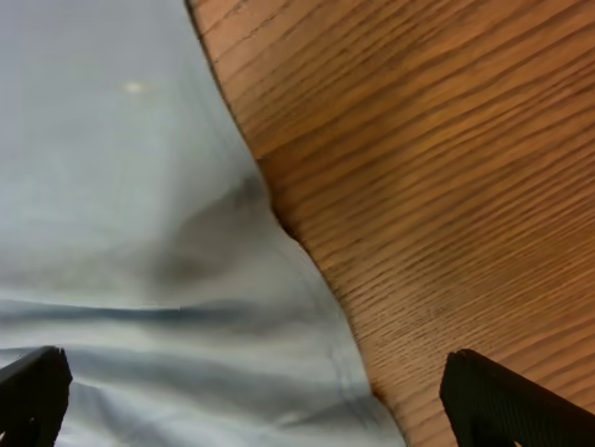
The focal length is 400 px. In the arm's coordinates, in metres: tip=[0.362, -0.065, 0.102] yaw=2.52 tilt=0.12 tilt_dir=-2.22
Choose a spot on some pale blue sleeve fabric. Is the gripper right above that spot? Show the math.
Pale blue sleeve fabric: at (70, 227)
Spot straight below the gripper: (255, 223)
Gap right in the image ≈ -0.095 m
Gap up in the image ≈ -0.004 m
Image right, in the arm's axes = (cos(yaw), sin(yaw)) = (cos(2.52), sin(2.52)) = (-0.813, 0.582)
Image up, in the arm's axes = (-sin(yaw), cos(yaw)) = (-0.582, -0.813)
Move = gap right × image right + gap up × image up = -0.095 × (-0.813, 0.582) + (-0.004) × (-0.582, -0.813) = (0.080, -0.052) m
New position = tip + move = (0.362, -0.065) + (0.080, -0.052) = (0.442, -0.117) m
Length of the move = √(0.080² + (-0.052)²) = 0.095 m
Lined up (within 0.02 m)? 0.095 ≥ 0.02, so no
